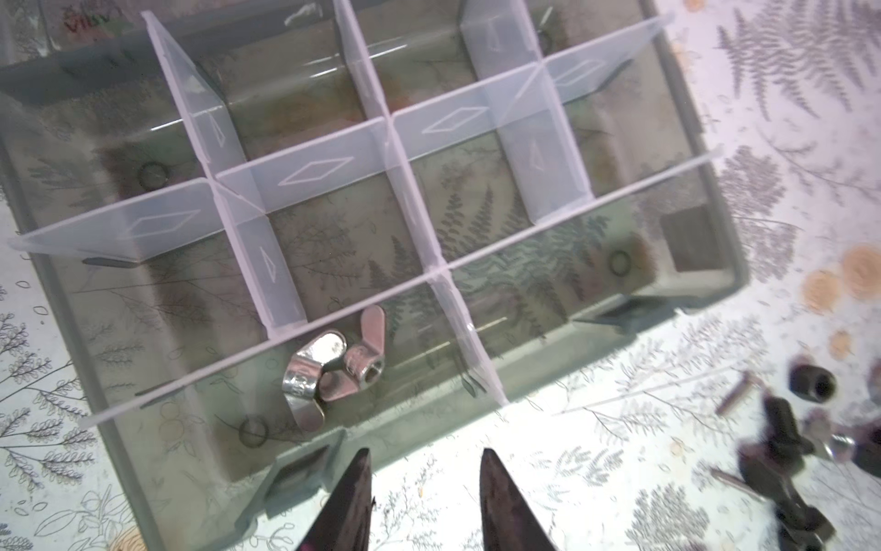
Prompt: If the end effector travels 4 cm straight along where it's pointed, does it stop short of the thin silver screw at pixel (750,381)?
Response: yes

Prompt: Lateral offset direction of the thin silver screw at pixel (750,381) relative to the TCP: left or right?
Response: right

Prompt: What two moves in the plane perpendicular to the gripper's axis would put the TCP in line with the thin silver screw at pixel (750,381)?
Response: right: 21.1 cm, then down: 5.7 cm

